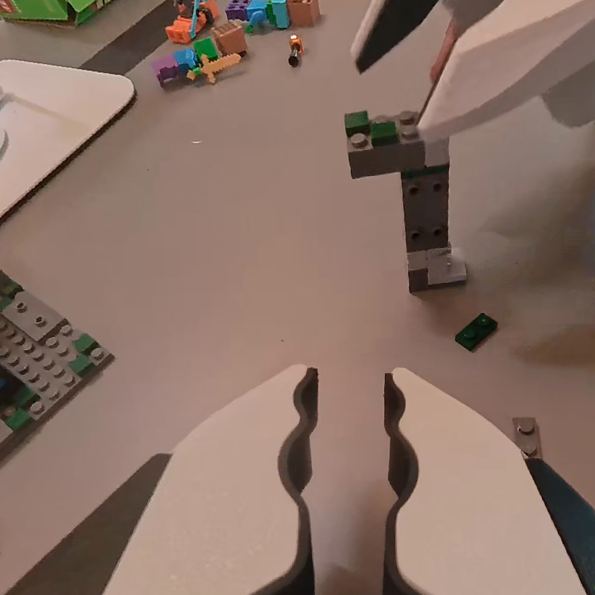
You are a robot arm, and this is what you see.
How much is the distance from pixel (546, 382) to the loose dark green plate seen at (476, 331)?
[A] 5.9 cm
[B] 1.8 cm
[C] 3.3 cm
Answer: C
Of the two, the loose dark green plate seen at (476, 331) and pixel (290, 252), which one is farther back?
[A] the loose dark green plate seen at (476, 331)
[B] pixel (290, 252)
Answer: B
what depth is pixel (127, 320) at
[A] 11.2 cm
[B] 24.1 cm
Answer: B
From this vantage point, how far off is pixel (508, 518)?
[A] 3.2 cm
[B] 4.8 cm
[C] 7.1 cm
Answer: C
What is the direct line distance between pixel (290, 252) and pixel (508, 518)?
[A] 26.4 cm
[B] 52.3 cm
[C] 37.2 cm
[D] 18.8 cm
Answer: D
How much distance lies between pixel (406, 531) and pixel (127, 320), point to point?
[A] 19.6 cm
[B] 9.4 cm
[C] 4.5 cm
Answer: A
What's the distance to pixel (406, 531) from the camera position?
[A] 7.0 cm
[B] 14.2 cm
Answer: A
